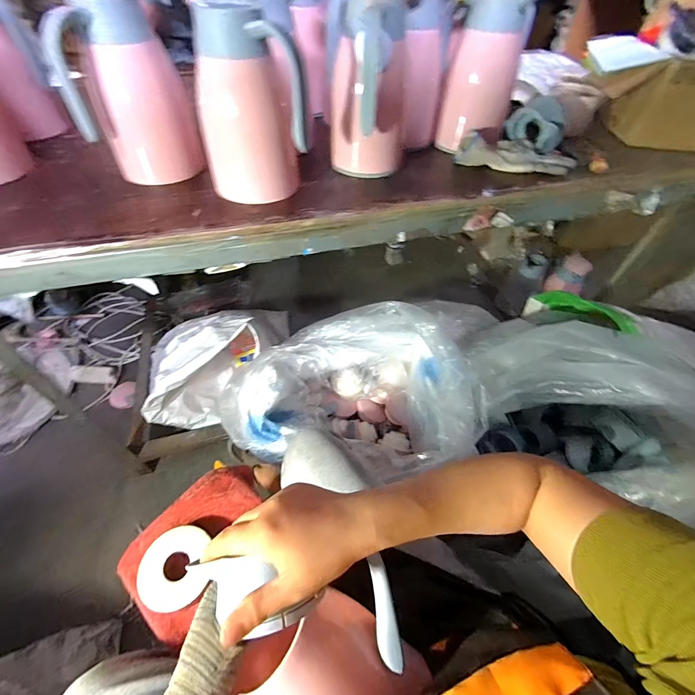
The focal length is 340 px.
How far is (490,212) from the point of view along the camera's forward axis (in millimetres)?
612

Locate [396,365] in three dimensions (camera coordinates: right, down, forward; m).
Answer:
(0.122, 0.046, 0.860)

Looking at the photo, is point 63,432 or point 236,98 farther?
point 63,432

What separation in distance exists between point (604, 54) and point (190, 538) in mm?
1246

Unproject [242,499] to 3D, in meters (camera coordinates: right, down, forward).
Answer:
(-0.175, 0.253, 0.567)

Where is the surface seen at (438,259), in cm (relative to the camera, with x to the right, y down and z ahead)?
(42.8, -41.1, 160.0)

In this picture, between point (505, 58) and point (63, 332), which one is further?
point (63, 332)

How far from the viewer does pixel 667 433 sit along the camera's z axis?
571mm

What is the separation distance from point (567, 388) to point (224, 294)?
119.0cm

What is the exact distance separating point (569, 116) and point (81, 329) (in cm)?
169.1

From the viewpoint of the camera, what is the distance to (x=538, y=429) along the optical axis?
0.878m

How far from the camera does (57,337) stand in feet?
4.226

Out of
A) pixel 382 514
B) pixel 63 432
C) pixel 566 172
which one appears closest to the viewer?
pixel 382 514

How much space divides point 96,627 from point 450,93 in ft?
4.393

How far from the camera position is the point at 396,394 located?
2.671 feet

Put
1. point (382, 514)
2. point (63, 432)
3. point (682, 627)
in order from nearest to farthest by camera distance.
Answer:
point (682, 627) → point (382, 514) → point (63, 432)

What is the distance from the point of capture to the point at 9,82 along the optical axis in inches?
25.45

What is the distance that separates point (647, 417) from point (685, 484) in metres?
0.109

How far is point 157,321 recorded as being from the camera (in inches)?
50.32

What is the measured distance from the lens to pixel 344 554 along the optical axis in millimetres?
269

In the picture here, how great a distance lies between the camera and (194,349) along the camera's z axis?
0.914 meters

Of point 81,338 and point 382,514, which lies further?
point 81,338

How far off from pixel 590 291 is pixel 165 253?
1.476 meters
